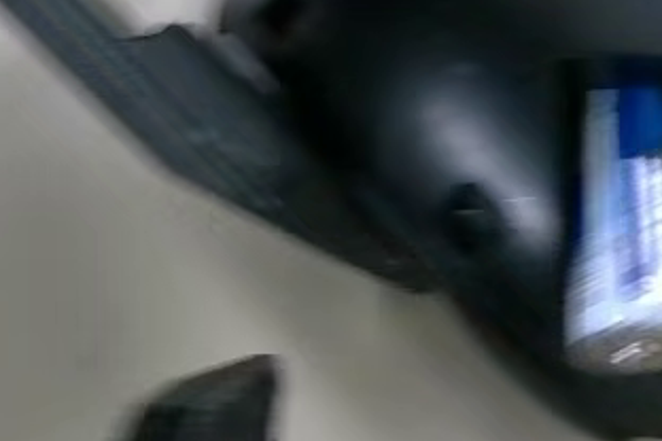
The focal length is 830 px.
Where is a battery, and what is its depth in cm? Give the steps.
Location: (633, 251)
Opposite edges: (632, 87), (632, 374)
Size in the image = 374 - 87 = 287 px
Real size ≈ 3.6 cm
Distance = focal length × real size / size in the image = 830 × 3.6 / 287 = 10.4 cm
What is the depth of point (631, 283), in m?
0.10
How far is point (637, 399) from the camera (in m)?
0.11
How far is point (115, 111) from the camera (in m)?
0.11
